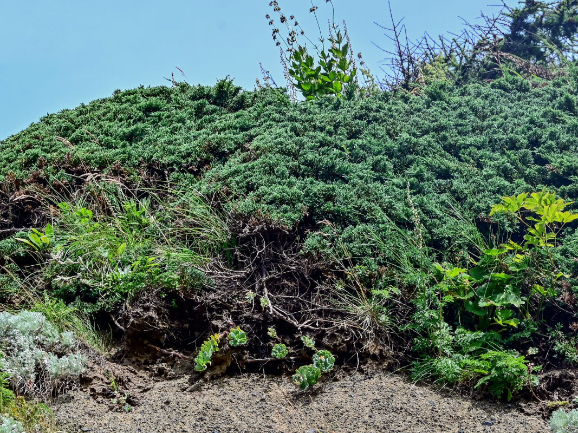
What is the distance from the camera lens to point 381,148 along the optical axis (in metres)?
6.16

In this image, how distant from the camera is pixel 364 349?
161 inches

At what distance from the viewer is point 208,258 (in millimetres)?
4907

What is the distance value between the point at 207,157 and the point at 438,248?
2.94m

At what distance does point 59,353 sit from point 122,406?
720 millimetres

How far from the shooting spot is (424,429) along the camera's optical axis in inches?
135

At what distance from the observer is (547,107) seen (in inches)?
271

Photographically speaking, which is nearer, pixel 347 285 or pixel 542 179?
pixel 347 285

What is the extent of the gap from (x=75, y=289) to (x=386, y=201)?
9.67 feet

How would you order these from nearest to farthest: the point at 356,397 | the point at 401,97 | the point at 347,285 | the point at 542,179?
1. the point at 356,397
2. the point at 347,285
3. the point at 542,179
4. the point at 401,97

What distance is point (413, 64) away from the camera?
9.89m

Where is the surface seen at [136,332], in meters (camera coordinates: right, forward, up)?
(-1.19, 4.28, -0.91)

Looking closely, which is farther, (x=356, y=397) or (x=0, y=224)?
(x=0, y=224)

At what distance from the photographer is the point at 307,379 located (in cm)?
383

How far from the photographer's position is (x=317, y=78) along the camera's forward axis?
26.1 feet

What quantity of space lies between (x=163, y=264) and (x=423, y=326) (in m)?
2.30

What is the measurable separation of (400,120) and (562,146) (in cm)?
191

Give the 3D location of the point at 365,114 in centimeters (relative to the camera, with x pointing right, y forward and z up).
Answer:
(98, 694, 131)

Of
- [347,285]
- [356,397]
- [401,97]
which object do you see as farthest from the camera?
[401,97]

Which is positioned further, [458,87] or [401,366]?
[458,87]

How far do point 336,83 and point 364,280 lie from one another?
164 inches

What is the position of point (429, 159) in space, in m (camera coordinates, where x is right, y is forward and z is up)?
(1.54, 5.89, 0.63)

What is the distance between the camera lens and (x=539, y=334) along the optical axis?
416cm
